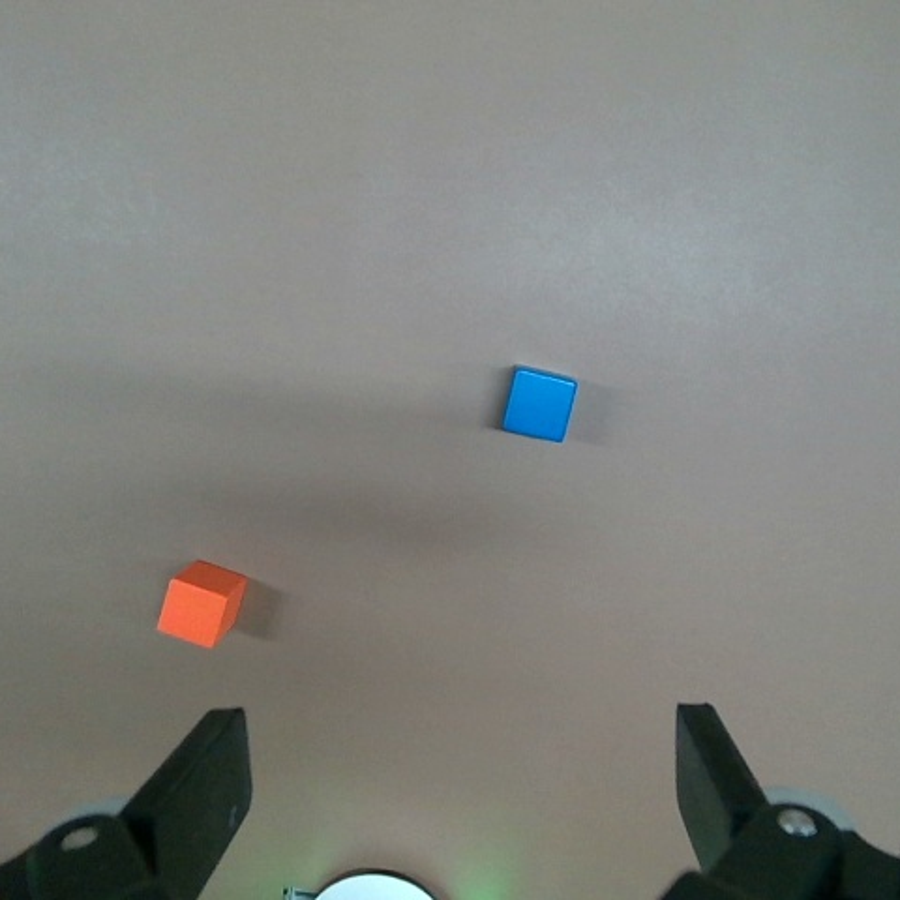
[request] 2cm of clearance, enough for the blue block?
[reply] Nope.
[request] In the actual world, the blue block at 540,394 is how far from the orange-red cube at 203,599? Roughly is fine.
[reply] 33cm.
